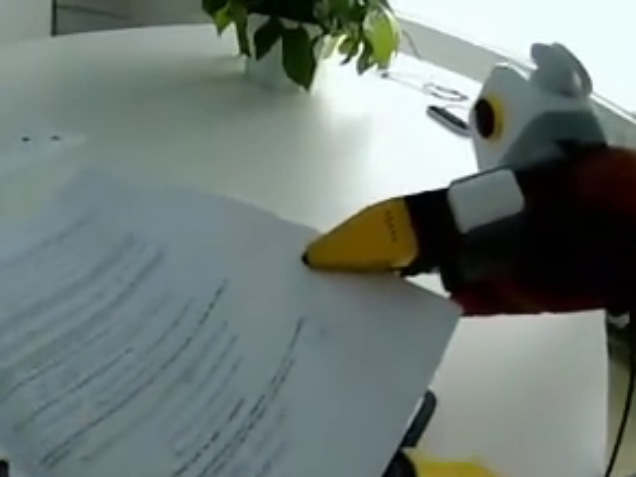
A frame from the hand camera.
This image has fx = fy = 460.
(1) Pixel <530, 22> nearer to the lens than pixel <3, 298>?
Solution: Nope
(2) Taking depth into account, what's the distance between pixel <3, 298> and pixel <335, 35>? Roughly is fine. Write numbers in words.
Solution: Sixty-eight centimetres
(3) Check whether the distance from the camera to pixel <324, 33> is below 40 centimetres.
Solution: Nope
(4) Taking depth into account, what's the distance between pixel <324, 33> and pixel <511, 406>? Roughly is fine. Write numbers in words.
Solution: Sixty-two centimetres
(5) Estimate the distance from the camera to pixel <550, 467>. Roughly is fine. Write numbers in words.
Solution: Twenty-five centimetres
(6) Distance of pixel <335, 35> from the lens? Roughly is fine. Write numbers in words.
Solution: Seventy-four centimetres
(7) How far into the scene is pixel <511, 406>, counting from the camera? Roughly is fine. Write numbers in words.
Solution: Twenty-eight centimetres
